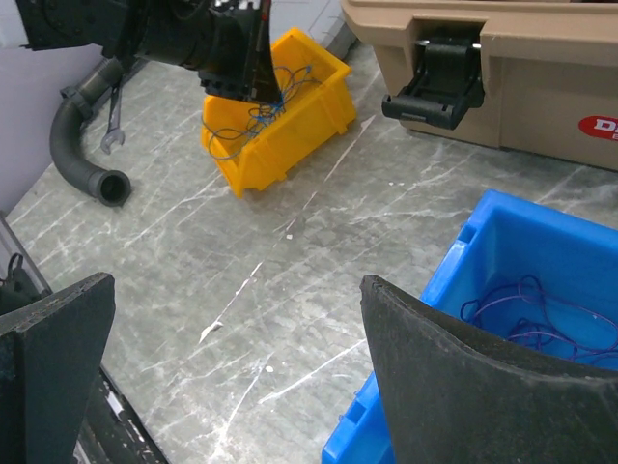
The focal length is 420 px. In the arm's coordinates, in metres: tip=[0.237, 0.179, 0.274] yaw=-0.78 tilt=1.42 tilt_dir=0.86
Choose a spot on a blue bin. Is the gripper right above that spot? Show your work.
Blue bin: at (521, 239)
Where the gripper would land: (383, 395)
Offset right in the picture ≈ 0.122 m
Offset up in the picture ≈ 0.079 m
Picture right, in the arm's axes = (cos(yaw), sin(yaw)) = (cos(-0.78), sin(-0.78)) = (0.711, -0.703)
Picture up, in the arm's axes = (-sin(yaw), cos(yaw)) = (0.703, 0.711)
Move = offset right · picture right + offset up · picture up = 0.122 · (0.711, -0.703) + 0.079 · (0.703, 0.711) = (0.142, -0.030) m
Target = tip + move = (0.237, 0.179) + (0.142, -0.030) = (0.379, 0.149) m
Distance to move = √(0.142² + (-0.030)²) = 0.145 m
Lined up (within 0.02 m)? 0.145 ≥ 0.02, so no
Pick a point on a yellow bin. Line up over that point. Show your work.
Yellow bin: at (320, 110)
Where the gripper would land: (383, 395)
Offset right in the picture ≈ -0.011 m
Offset up in the picture ≈ 0.286 m
Picture right, in the arm's axes = (cos(yaw), sin(yaw)) = (cos(-0.78), sin(-0.78)) = (0.711, -0.703)
Picture up, in the arm's axes = (-sin(yaw), cos(yaw)) = (0.703, 0.711)
Move = offset right · picture right + offset up · picture up = -0.011 · (0.711, -0.703) + 0.286 · (0.703, 0.711) = (0.193, 0.211) m
Target = tip + move = (0.237, 0.179) + (0.193, 0.211) = (0.430, 0.390) m
Distance to move = √(0.193² + 0.211²) = 0.286 m
Lined up before moving (within 0.02 m)? 0.286 ≥ 0.02, so no
